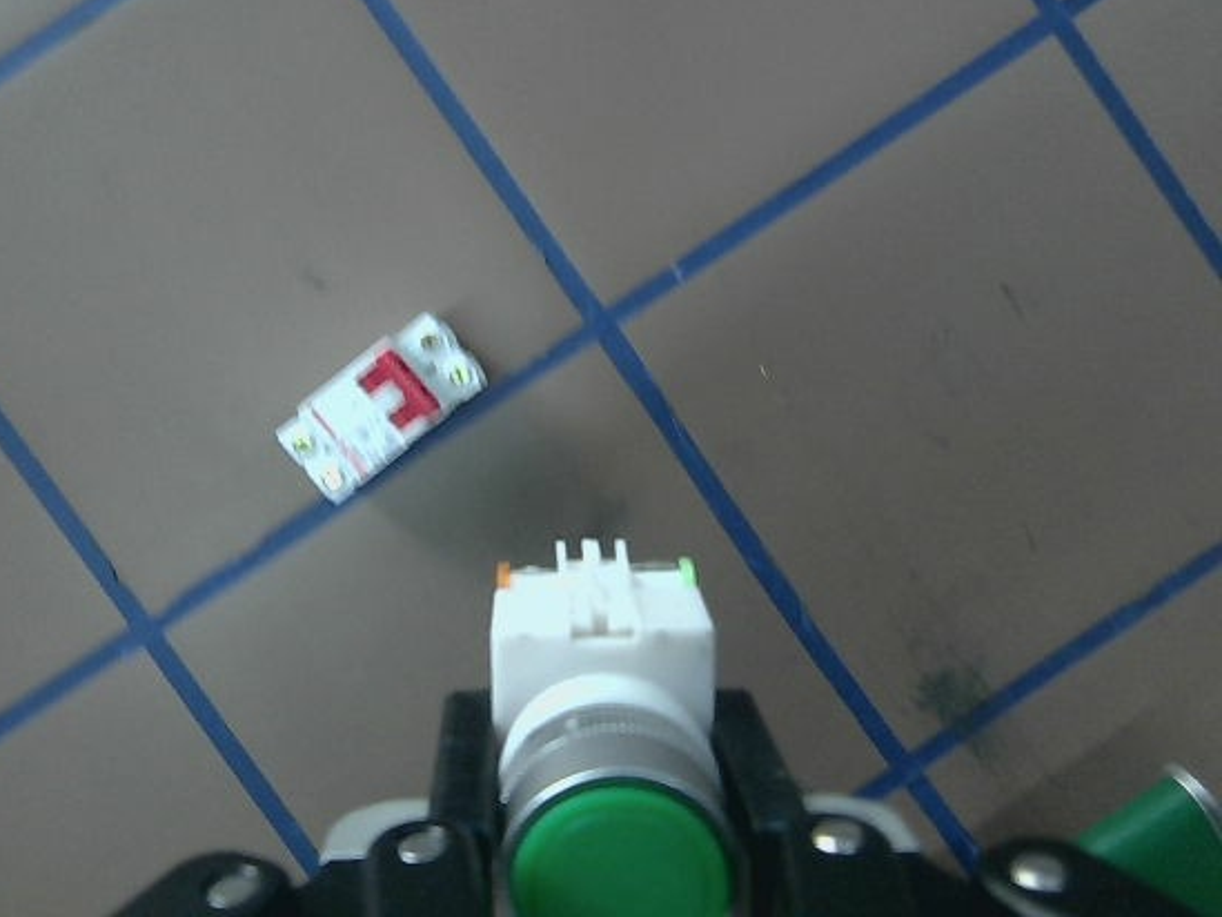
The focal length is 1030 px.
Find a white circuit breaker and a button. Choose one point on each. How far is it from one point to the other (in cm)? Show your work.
White circuit breaker: pixel (381, 403), depth ~ 37.8 cm
Button: pixel (604, 704), depth ~ 13.1 cm
Difference in the image plane ~ 7.0 cm
Depth difference = 37.8 - 13.1 = 24.7 cm
Straight-line distance = sqrt(difference in the image plane**2 + depth difference**2) = sqrt(7.0**2 + 24.7**2) = 25.7 cm
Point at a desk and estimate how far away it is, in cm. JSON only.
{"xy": [866, 119], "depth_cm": 44.7}
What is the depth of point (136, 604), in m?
0.448
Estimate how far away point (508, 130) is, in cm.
44.5
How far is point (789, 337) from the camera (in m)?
0.449
